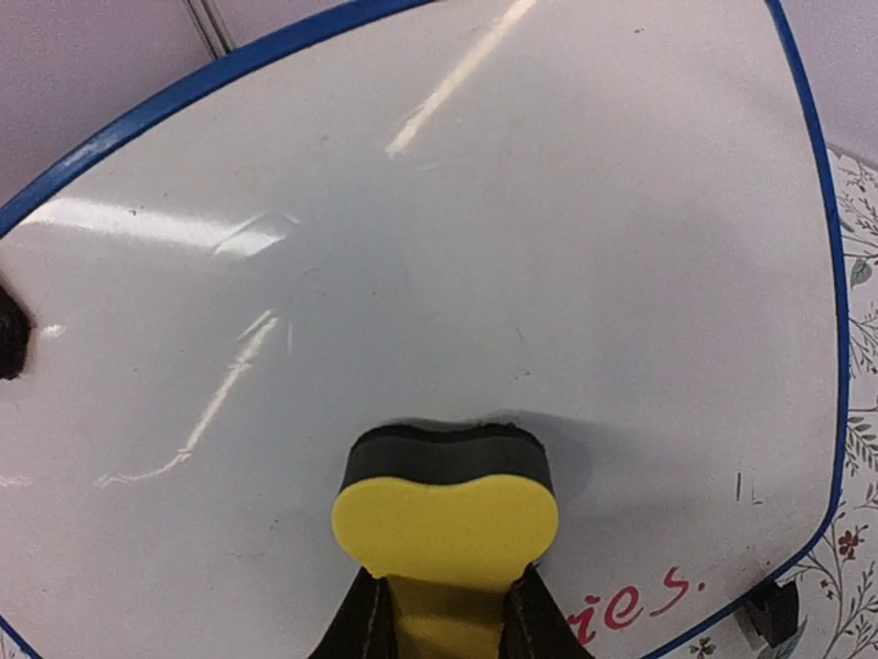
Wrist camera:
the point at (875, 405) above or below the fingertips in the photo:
above
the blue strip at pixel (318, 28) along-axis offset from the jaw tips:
2 cm
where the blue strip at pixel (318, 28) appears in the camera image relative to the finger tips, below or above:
above
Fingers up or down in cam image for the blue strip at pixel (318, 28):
up
